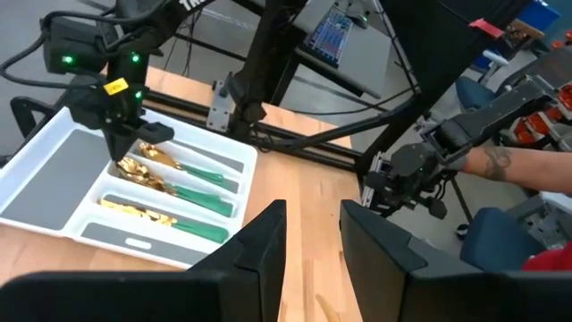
- Out of the spot at x=493, y=60 and the spot at x=135, y=152, which one is the farther away?
= spot at x=493, y=60
- How far is the spot at x=135, y=152 located from the spot at x=165, y=208, in mm? Leave out the unit.
= 138
- I'm checking: the spot at x=531, y=55 further than 7000 millimeters from the camera?
= No.
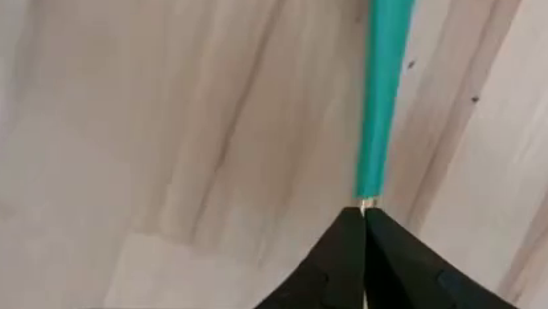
- How far is the spot at x=303, y=139 located from the spot at x=167, y=159, in mm? Leave out the unit.
= 43
- I'm checking: the spot at x=174, y=147 further than 67 millimeters from the camera?
= Yes.
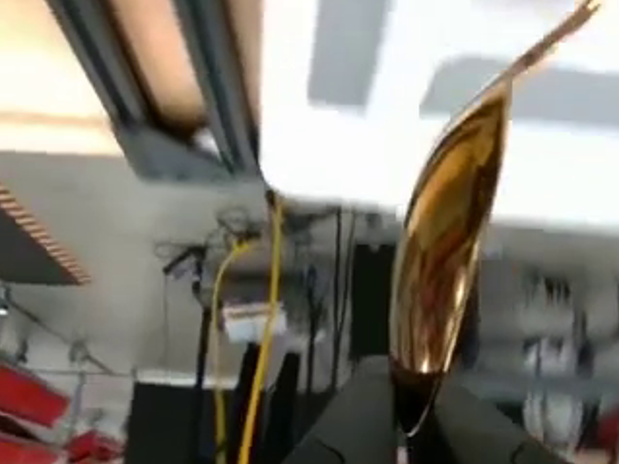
- How far is the spot at x=569, y=350 located from the spot at x=160, y=261, in mm? Leave out the unit.
= 1892
- I'm checking: the spot at x=6, y=383 further than 6000 millimeters from the camera?
= No.
